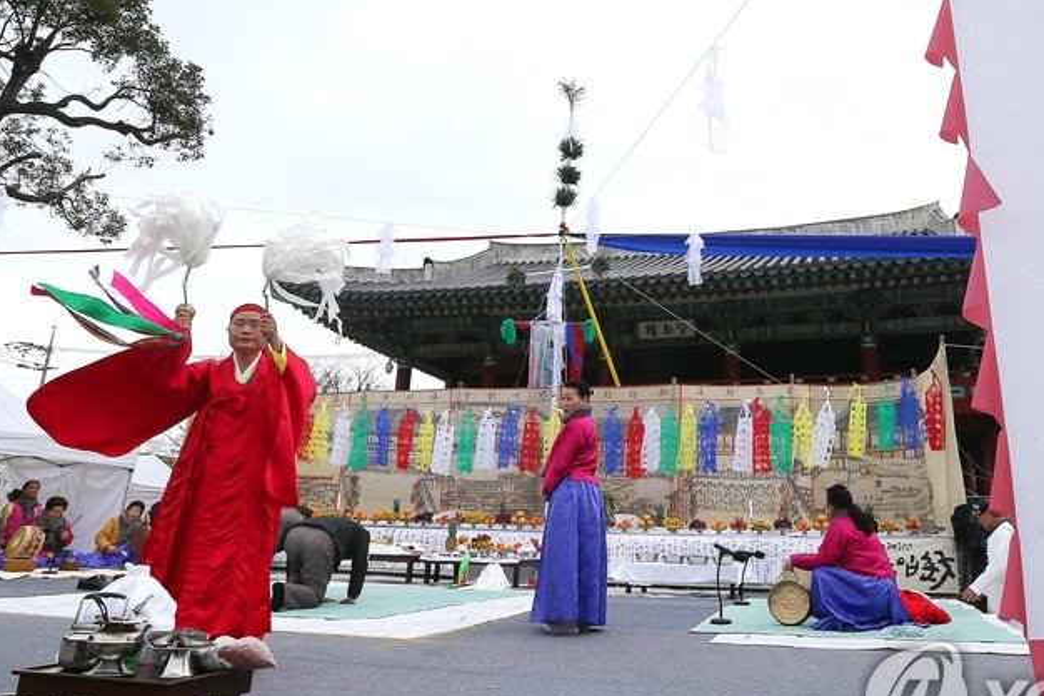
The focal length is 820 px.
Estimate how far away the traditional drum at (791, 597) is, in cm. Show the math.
Opposite edges: (789, 569), (789, 626)
Physical span: about 39.1 cm
Span in pixels = 626 - 569 = 57 px
Distance = focal length * physical span / span in pixels = 820 * 39.1 / 57 = 562.5 cm
